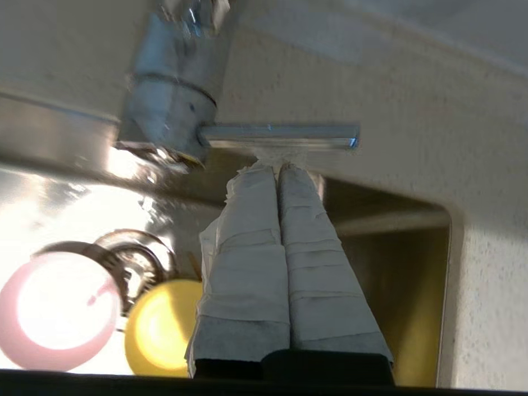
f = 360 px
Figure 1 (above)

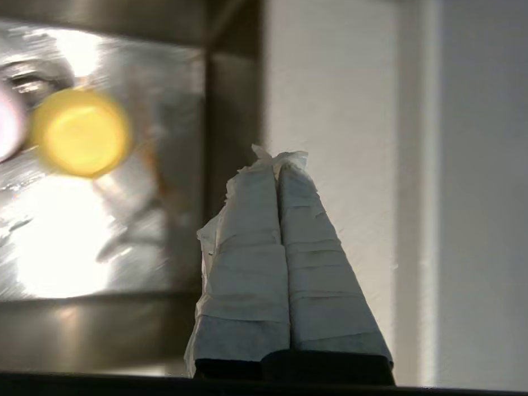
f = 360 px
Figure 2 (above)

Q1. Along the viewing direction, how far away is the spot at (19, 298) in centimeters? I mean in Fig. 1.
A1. Approximately 35.6 cm.

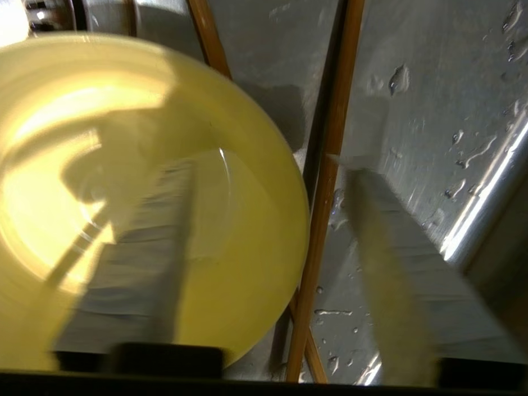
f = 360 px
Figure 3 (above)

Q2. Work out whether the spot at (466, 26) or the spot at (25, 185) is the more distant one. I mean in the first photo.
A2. The spot at (25, 185).

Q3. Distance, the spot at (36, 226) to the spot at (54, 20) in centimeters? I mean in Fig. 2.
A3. Approximately 27.9 cm.

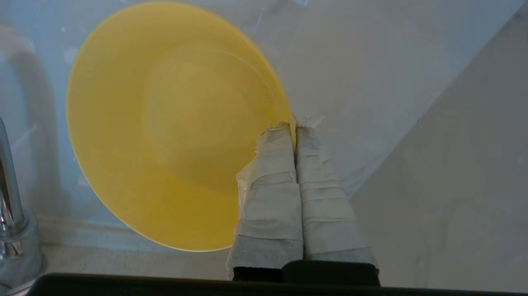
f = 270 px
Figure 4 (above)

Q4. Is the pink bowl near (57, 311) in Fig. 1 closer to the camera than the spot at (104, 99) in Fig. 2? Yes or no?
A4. Yes.

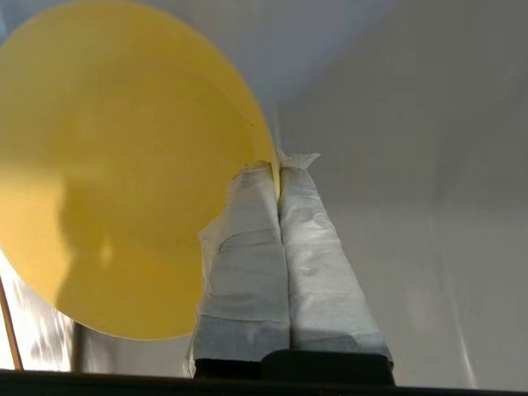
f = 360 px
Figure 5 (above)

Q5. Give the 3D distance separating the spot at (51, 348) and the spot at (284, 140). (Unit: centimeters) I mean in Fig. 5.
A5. Approximately 40.0 cm.

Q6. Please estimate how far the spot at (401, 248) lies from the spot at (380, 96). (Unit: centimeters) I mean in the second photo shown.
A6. Approximately 17.3 cm.

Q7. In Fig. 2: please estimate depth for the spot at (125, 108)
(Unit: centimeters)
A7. Approximately 51.3 cm.

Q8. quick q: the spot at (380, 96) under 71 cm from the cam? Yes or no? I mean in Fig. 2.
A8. Yes.

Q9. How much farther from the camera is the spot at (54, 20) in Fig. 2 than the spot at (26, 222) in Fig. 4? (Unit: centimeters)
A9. 16.7 cm.

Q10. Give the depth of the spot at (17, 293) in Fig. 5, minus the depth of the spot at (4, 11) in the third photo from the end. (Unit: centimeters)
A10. 33.7 cm.

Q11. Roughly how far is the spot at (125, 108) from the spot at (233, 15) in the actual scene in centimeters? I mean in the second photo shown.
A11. Approximately 20.3 cm.

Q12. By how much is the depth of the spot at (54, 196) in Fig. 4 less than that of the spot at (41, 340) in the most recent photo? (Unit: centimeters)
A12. 9.5 cm.

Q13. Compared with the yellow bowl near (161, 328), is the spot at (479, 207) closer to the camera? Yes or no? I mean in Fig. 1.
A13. Yes.

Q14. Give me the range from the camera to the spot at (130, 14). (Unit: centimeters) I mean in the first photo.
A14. Approximately 23.1 cm.

